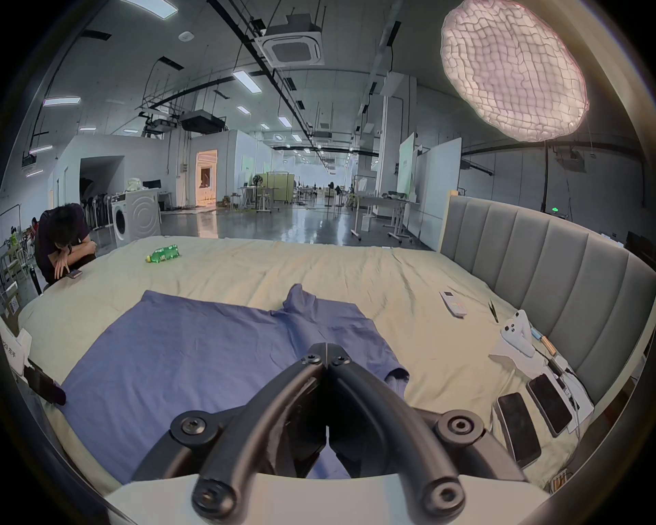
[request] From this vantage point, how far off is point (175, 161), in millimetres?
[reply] 4972mm
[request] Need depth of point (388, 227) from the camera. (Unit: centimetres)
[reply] 450.3cm
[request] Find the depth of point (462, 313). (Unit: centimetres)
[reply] 45.3cm
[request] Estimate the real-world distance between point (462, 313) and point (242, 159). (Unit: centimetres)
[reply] 769.5cm
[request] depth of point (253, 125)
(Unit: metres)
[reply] 5.947m
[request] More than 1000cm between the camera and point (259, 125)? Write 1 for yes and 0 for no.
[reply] 0
